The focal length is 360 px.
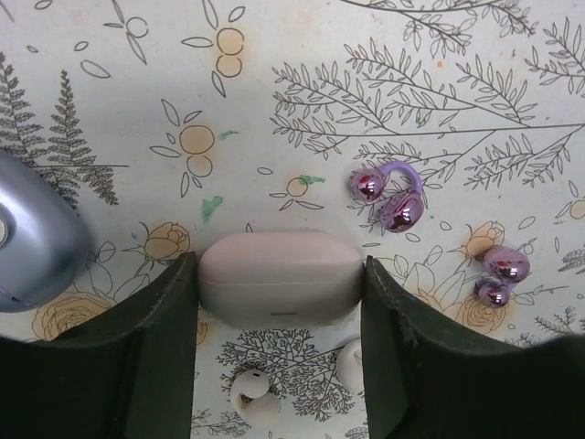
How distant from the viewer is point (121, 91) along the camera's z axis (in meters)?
0.127

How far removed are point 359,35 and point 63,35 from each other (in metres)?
0.102

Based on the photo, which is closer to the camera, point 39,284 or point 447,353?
point 447,353

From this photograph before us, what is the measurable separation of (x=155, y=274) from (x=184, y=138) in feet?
0.193

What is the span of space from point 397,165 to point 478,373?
0.110 metres

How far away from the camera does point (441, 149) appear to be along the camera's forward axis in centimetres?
14.7

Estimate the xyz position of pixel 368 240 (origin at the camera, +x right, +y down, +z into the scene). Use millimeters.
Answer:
(36, 8, 157)

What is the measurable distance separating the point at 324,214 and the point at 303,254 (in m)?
0.028

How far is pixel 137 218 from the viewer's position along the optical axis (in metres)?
0.143

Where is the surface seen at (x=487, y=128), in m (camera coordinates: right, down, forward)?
(0.083, -0.039, 0.146)

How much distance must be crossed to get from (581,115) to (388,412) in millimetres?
156

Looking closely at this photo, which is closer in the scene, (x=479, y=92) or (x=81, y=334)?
(x=81, y=334)

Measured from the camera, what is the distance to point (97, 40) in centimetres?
12.1

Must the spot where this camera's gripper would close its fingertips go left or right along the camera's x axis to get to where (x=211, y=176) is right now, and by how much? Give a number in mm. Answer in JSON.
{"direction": "left", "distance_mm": 27}

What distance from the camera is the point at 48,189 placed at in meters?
0.125

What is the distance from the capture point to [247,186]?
5.63 inches

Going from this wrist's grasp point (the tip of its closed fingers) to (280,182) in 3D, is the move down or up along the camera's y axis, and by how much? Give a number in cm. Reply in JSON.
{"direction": "up", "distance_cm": 3.4}

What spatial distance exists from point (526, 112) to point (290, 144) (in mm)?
98

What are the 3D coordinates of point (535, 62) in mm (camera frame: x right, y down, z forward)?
(98, -63, 139)

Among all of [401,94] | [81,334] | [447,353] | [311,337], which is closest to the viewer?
[447,353]

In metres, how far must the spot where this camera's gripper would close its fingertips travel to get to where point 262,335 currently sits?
0.040

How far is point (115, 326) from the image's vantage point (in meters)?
0.079

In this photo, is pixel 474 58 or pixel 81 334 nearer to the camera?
pixel 81 334

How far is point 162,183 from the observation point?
139mm

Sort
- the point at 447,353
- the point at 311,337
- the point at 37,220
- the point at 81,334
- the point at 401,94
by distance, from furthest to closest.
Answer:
the point at 311,337 → the point at 401,94 → the point at 37,220 → the point at 81,334 → the point at 447,353

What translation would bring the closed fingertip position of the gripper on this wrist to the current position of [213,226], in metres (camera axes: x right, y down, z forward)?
(-0.028, -0.017, -0.002)

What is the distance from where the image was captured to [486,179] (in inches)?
6.04
